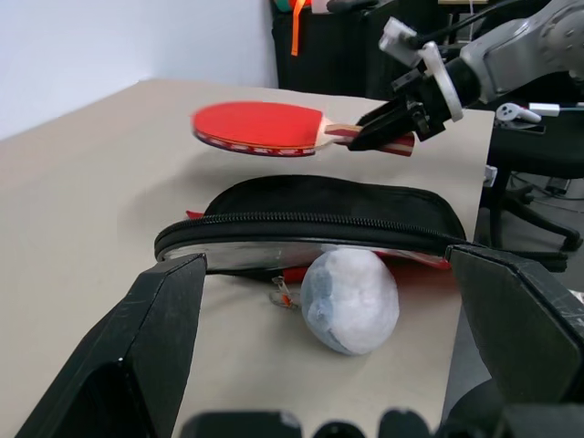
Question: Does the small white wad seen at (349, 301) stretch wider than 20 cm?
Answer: nope

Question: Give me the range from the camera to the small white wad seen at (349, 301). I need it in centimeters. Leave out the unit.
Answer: 21.1

